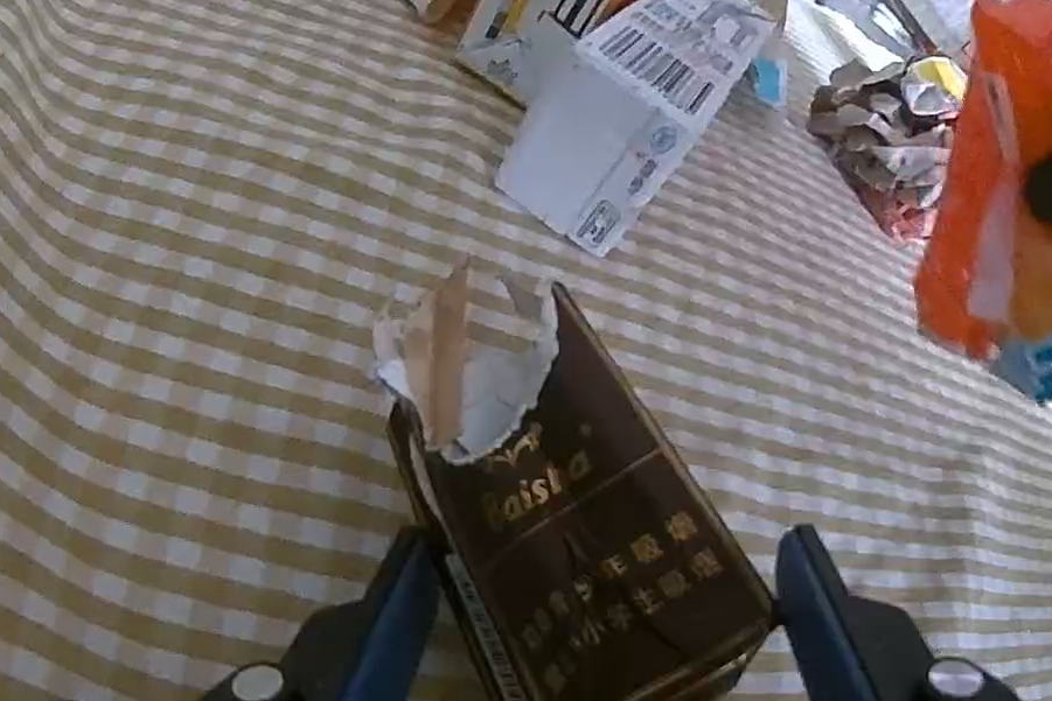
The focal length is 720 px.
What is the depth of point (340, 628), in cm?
8.4
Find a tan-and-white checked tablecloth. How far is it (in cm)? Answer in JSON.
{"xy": [33, 211], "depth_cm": 11.7}
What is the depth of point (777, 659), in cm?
15.9
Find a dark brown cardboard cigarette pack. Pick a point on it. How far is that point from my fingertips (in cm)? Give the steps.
Where the fingertips would meet: pixel (608, 544), depth ≈ 13.1 cm
Dark brown cardboard cigarette pack: pixel (582, 561), depth ≈ 10.6 cm
Forward = object depth - fingertip depth = 10.6 - 13.1 = -2.5 cm
Right of the fingertips ≈ -0.4 cm
Down from the fingertips ≈ -0.4 cm
Distance = √(forward² + right² + down²) = √((-2.5)² + (-0.4)² + (-0.4)²) = 2.6 cm
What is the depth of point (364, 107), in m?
0.19
